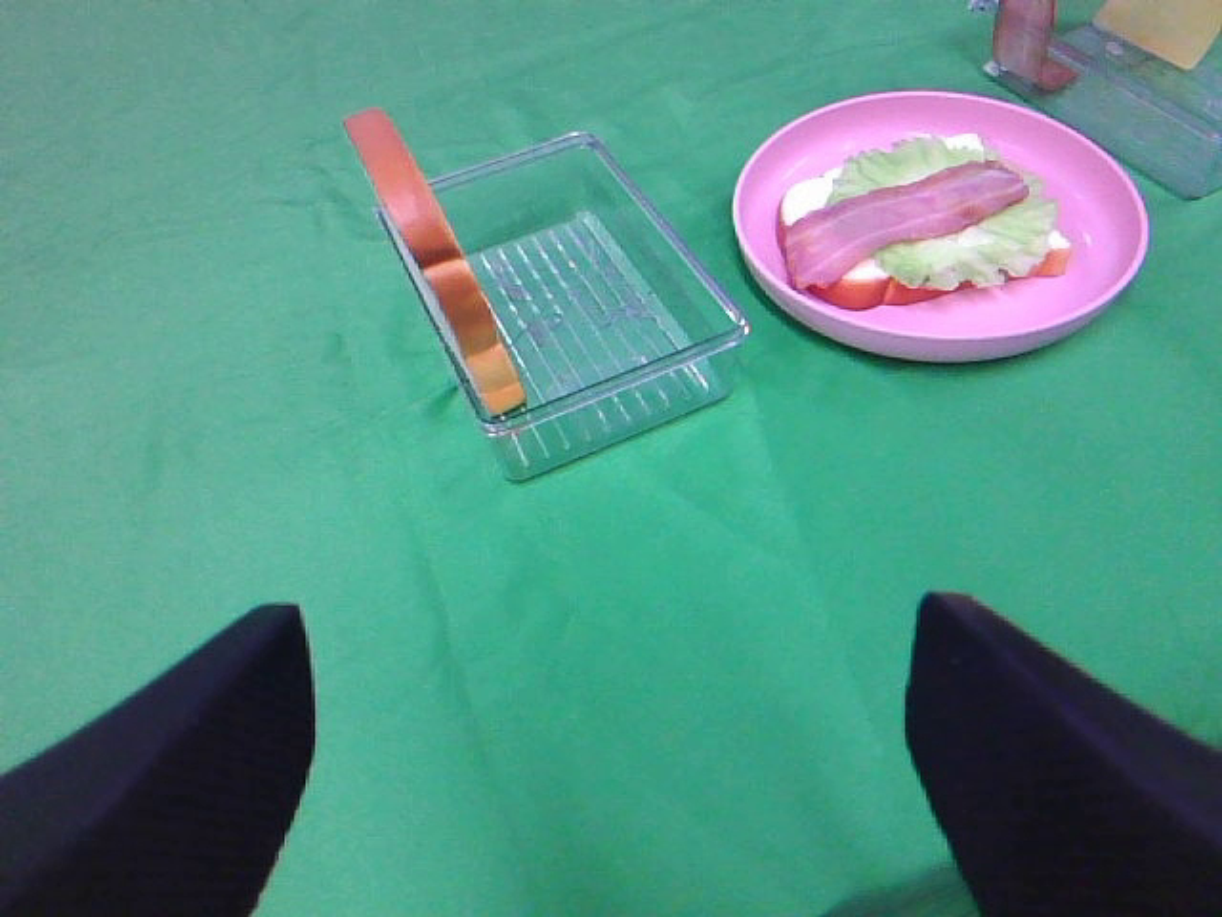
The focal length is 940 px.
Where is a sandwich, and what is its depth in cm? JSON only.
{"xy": [927, 218], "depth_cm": 48.4}
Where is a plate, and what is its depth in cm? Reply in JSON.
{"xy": [965, 325], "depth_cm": 48.3}
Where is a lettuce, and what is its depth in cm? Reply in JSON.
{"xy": [1003, 247], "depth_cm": 48.8}
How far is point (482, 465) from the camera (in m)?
0.455
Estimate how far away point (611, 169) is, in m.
0.523
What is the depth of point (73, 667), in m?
0.403
